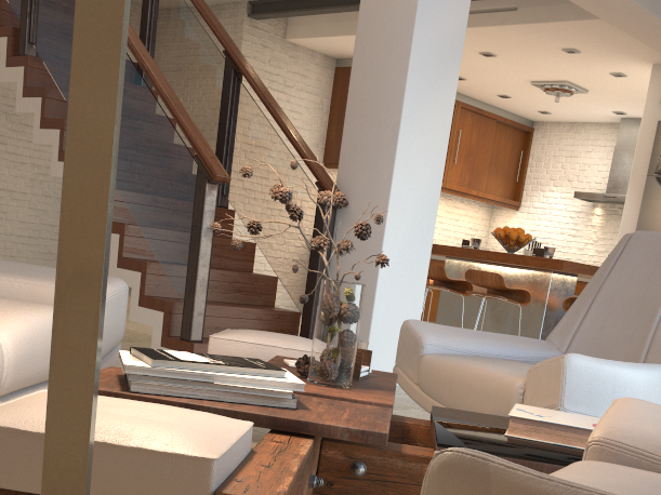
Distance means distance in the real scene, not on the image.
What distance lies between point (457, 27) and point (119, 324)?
3.05 metres

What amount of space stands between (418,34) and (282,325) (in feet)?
5.97

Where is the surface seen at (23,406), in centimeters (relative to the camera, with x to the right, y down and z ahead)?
(-50, 25, 152)

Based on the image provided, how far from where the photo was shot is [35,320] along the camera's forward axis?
2899 mm

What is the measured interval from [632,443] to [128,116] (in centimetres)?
455

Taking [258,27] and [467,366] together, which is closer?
[467,366]

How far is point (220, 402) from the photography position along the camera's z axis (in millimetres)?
2017

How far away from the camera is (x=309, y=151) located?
19.8ft

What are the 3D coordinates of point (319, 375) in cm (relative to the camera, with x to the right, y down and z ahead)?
(-3, 33, 248)

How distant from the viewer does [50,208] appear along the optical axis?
10539 mm

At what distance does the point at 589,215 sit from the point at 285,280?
24.2 ft

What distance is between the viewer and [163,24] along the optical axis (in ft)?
23.5

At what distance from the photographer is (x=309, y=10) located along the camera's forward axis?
961 cm

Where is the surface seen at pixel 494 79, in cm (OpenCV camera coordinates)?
(179, -176, 1093)

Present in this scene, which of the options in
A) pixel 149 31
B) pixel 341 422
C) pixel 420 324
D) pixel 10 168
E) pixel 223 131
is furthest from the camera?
pixel 10 168

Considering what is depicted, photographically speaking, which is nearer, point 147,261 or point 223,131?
point 147,261

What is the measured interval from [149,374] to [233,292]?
3.92 meters

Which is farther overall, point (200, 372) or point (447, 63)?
point (447, 63)

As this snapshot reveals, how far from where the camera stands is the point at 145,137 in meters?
5.64

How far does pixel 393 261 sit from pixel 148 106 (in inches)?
63.6

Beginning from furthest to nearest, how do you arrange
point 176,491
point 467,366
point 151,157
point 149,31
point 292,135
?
point 149,31
point 292,135
point 151,157
point 467,366
point 176,491

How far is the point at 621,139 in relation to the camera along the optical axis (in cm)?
1194

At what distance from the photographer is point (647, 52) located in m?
8.77
